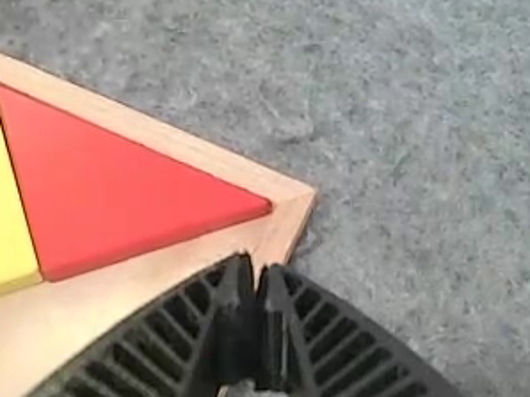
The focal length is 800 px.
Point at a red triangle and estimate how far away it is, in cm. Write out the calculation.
Position in the image: (107, 200)
Edges: (78, 273), (134, 143)
Size in the image = √((134 - 78)² + (273 - 143)²) = 142 px
Physical size ≈ 4.3 cm
Distance = focal length · physical size / size in the image = 800 · 4.3 / 142 = 24.2 cm
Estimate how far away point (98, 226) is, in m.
0.235
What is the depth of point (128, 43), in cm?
28.0
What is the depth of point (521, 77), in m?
0.292
